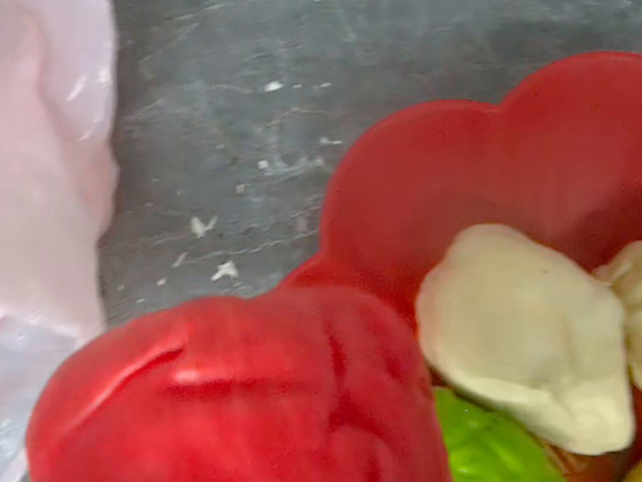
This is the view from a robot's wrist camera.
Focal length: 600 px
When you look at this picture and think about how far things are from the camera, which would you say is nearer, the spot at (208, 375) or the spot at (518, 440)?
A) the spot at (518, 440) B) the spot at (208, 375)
B) the spot at (208, 375)
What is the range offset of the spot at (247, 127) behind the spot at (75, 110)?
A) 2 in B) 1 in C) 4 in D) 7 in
A) 2 in
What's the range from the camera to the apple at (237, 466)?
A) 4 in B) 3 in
B) 3 in
